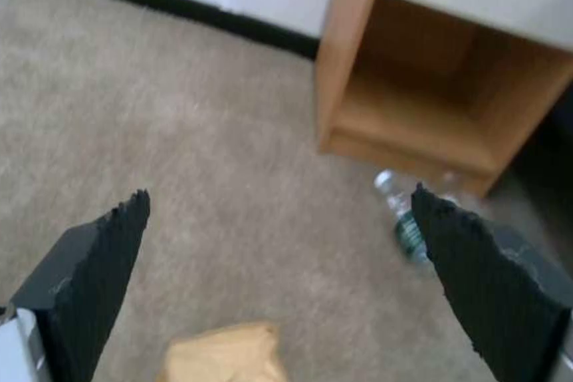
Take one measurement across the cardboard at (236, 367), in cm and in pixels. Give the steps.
Physical size ≈ 14.4 cm
Opposite edges: (161, 367), (283, 367)
Size in the image = 283 - 161 = 122 px
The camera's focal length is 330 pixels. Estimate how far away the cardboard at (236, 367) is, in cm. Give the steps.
Distance from the camera = focal length × physical size / size in the image = 330 × 14.4 / 122 = 39.0 cm
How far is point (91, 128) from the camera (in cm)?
63.4
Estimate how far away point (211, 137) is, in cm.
69.2
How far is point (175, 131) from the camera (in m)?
0.679
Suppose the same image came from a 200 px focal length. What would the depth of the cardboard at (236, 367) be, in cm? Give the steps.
Distance from the camera = focal length × physical size / size in the image = 200 × 14.4 / 122 = 23.6 cm
